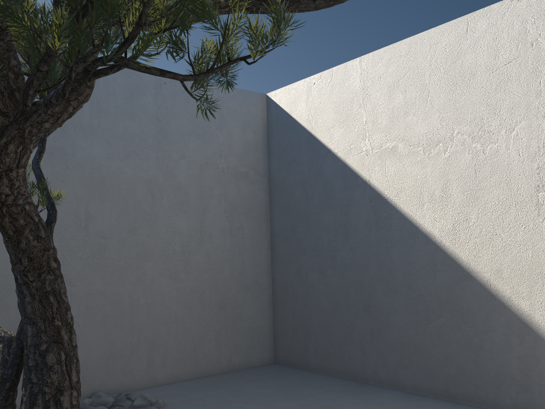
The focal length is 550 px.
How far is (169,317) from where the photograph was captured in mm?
4751

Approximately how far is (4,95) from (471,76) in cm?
344

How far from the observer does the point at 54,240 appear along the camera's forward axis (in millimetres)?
4188

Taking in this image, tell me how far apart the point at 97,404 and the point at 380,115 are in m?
3.17

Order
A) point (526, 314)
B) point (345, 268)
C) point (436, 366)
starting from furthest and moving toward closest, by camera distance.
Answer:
point (345, 268)
point (436, 366)
point (526, 314)

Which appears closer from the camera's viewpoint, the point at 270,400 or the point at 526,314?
the point at 526,314

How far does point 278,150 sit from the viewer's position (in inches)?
218

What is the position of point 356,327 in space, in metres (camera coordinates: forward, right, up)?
(4.65, 0.72, -1.06)

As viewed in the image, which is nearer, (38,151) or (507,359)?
(38,151)

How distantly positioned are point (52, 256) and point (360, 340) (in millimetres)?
3632

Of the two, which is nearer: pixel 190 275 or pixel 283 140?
pixel 190 275

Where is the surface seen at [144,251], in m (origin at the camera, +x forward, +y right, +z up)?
(4.67, -1.11, -0.40)

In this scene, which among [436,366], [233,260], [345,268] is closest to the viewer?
[436,366]

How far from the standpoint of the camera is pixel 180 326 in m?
4.82

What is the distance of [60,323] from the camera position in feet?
4.41

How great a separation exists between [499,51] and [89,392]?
12.9 feet

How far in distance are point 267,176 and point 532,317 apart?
9.54 ft

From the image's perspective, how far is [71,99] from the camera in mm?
1229

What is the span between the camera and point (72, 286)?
424cm

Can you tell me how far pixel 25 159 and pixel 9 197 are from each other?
0.10m

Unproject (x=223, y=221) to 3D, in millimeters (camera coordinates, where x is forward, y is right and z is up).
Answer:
(5222, -471, -167)

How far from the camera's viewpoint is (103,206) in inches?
176

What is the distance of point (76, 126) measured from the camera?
440 centimetres
